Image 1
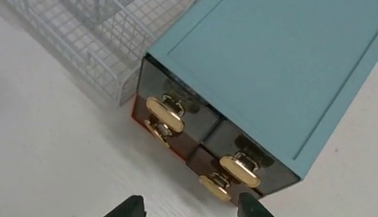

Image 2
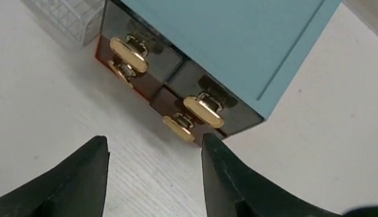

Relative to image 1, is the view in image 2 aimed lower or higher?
lower
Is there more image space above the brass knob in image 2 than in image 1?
no
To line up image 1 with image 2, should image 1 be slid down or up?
up
